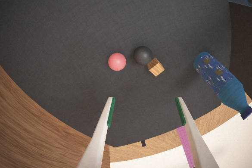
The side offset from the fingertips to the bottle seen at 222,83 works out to 176 millimetres right.
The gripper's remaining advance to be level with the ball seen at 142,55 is 108 millimetres.
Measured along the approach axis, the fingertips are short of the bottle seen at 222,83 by 56 millimetres.
